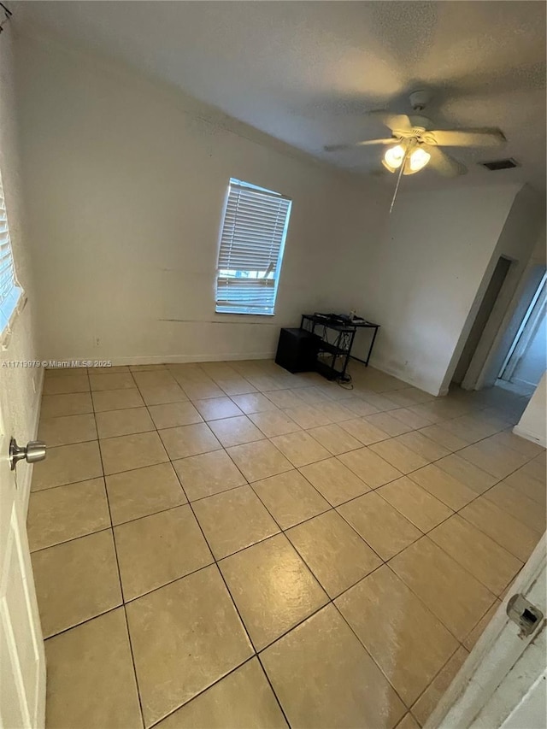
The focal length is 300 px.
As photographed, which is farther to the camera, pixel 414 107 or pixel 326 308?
pixel 326 308

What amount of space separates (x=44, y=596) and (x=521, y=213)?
210 inches

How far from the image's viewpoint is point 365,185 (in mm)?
4160

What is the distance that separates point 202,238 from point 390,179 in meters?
2.62

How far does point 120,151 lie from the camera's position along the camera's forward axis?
8.74ft

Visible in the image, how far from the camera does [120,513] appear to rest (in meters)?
1.63

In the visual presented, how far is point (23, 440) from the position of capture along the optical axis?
1.52 meters

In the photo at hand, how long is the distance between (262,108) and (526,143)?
2.20 m

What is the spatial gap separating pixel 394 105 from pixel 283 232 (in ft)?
5.86

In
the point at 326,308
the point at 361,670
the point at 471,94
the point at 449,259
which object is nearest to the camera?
the point at 361,670

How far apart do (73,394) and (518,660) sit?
301 cm

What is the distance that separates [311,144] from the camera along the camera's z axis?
124 inches

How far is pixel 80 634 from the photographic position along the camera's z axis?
44.3 inches

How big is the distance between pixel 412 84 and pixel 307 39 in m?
0.73

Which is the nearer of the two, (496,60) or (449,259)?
(496,60)

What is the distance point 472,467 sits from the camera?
262cm

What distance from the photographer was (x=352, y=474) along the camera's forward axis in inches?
89.0

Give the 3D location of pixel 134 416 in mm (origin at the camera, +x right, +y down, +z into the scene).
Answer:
(-1138, 427, 2469)

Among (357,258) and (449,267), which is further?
(357,258)

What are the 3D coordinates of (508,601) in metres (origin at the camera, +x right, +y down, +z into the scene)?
(0.46, 0.46, 0.59)

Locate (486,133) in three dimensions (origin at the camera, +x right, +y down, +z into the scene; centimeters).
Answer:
(125, -136, 177)

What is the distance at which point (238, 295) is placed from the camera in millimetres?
3795

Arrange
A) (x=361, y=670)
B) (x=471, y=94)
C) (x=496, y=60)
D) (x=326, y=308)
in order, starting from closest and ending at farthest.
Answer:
(x=361, y=670)
(x=496, y=60)
(x=471, y=94)
(x=326, y=308)
